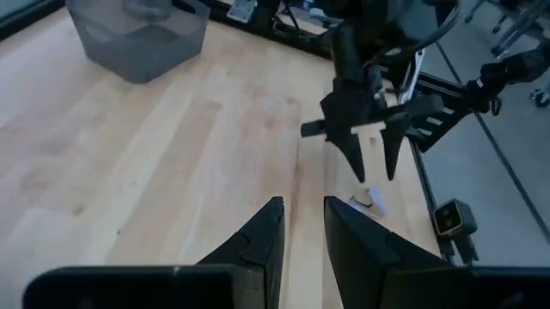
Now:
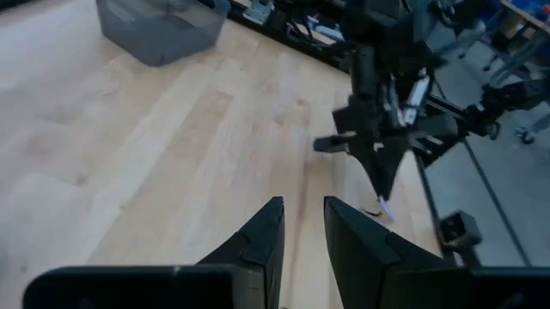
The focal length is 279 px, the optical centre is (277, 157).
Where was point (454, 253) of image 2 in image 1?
[451, 242]
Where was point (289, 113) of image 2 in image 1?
[278, 115]
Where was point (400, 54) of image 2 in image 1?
moved
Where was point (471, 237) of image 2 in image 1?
[466, 227]
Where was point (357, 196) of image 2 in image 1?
[351, 190]
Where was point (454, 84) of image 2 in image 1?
[460, 51]
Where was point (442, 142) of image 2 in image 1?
[441, 122]
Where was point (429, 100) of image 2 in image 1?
[422, 80]
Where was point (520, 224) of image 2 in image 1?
[536, 191]
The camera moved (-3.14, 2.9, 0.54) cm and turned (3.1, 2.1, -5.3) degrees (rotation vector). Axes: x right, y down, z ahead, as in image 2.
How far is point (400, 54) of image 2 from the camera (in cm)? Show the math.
In image 1: it moved, so can't triangulate
Depth ≈ 32.0 cm
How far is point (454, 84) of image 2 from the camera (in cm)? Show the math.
In image 1: (460, 51)
Lens distortion: small
With the camera's turn undone = (460, 51) rotated by (-3.1, -2.1, 5.3) degrees = (451, 86)
Parallax in x = 451 - 454 = -3 px, too small to triangulate
Depth ≈ 363.7 cm
